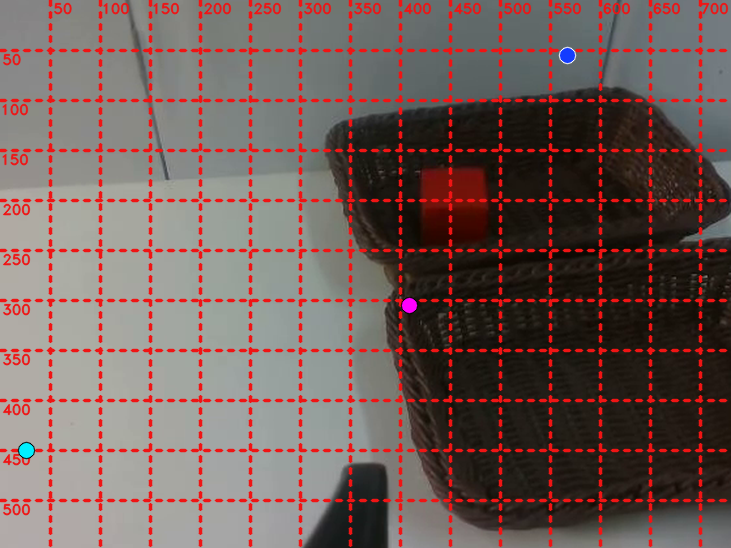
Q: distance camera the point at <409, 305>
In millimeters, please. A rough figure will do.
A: It's roughly 531 mm from the lens.
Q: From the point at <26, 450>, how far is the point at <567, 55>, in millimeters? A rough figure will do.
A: About 532 mm apart.
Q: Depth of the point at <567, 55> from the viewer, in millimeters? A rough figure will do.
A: The camera is 706 mm from the point at <567, 55>.
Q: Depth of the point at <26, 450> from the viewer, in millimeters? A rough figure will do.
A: 521 mm from the camera.
